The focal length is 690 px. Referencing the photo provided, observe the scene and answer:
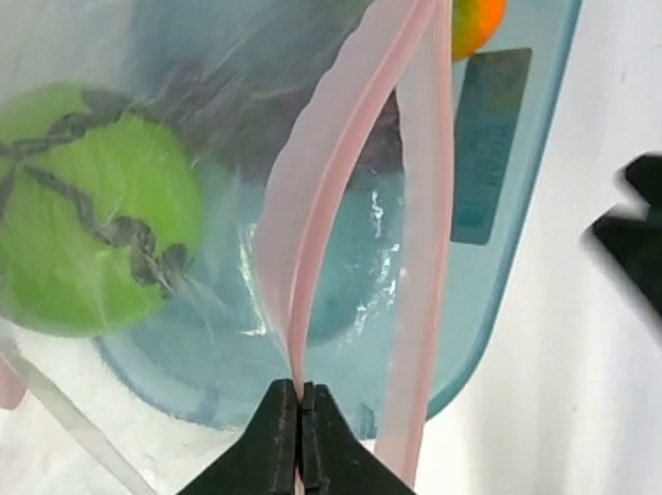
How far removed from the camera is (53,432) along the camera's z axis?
349 mm

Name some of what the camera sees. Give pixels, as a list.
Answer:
- thin pink zipper [338, 178]

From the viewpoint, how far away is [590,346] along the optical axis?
62.2cm

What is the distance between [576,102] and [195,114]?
1.149ft

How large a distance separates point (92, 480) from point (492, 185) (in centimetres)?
29.3

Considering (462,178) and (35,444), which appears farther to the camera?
(462,178)

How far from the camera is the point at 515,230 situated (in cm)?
42.2

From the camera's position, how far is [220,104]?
0.342m

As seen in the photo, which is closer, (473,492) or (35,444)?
(35,444)

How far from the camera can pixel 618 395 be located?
661 mm

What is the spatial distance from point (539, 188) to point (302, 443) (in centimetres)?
48.2

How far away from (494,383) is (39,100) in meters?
0.396

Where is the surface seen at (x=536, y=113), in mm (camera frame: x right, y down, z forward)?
(124, -81, 426)

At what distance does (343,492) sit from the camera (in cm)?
8.4

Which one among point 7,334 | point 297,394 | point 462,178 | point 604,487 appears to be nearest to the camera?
point 297,394

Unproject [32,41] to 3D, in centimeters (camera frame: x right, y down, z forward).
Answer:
(-14.1, -9.7, 32.7)

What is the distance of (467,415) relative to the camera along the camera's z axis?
1.767 feet

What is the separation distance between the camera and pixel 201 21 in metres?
0.346
